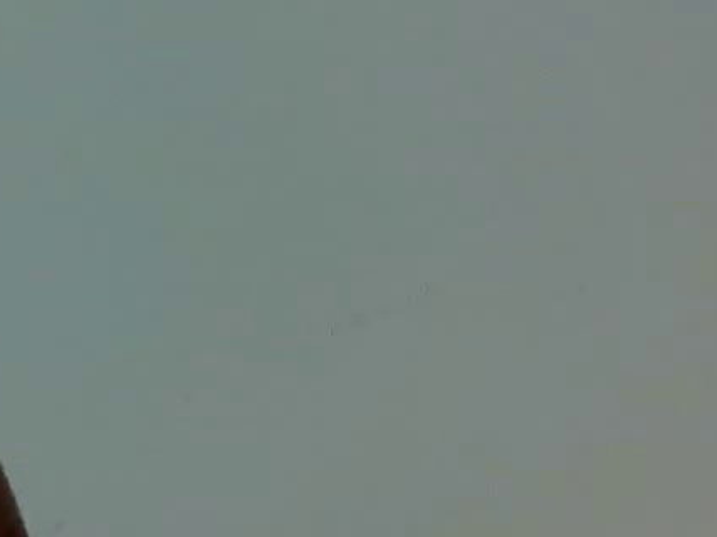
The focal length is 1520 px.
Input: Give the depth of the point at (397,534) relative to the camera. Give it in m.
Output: Roughly 0.580 m
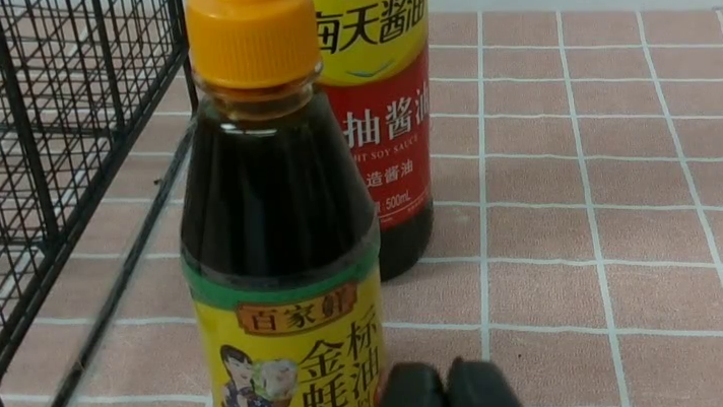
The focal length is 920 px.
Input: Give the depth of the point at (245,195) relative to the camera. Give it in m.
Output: Roughly 0.230 m
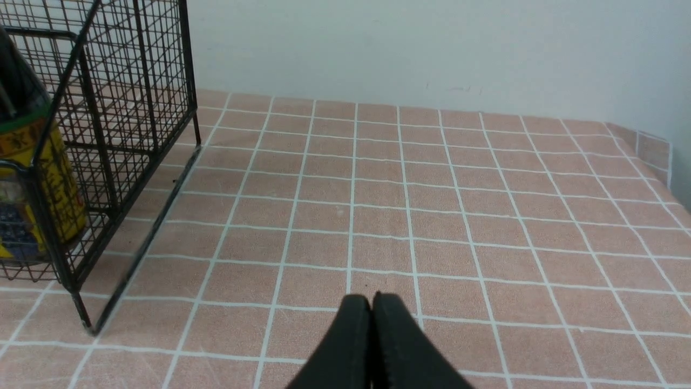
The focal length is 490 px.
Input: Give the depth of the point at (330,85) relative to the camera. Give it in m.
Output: Roughly 0.570 m
